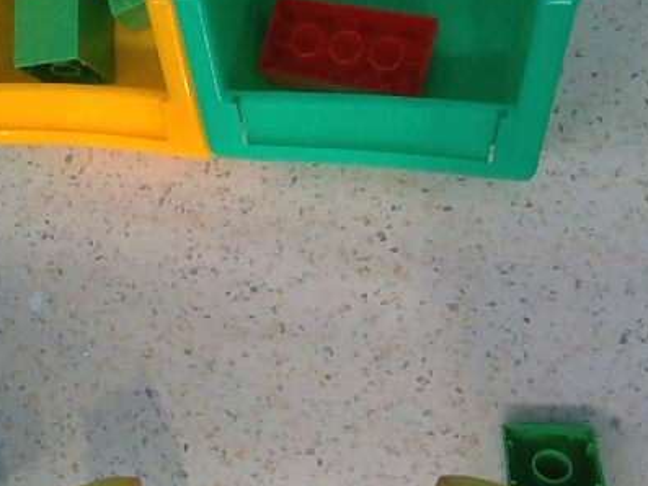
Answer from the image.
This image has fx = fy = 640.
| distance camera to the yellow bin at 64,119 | 259 millimetres. |
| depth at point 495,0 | 261 millimetres. |
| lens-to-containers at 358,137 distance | 232 millimetres. |
